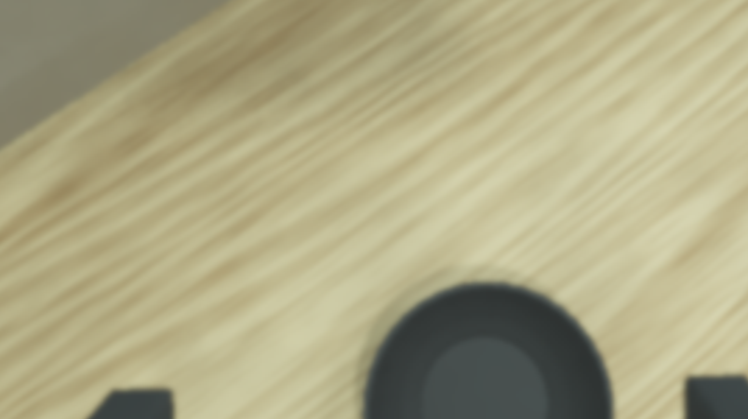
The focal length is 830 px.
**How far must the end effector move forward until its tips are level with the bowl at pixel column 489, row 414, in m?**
0.291 meters

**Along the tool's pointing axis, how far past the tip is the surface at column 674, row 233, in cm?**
32.7 centimeters

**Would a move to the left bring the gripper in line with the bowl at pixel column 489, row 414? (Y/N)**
N

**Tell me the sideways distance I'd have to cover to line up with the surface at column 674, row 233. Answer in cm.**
right: 12.7 centimeters

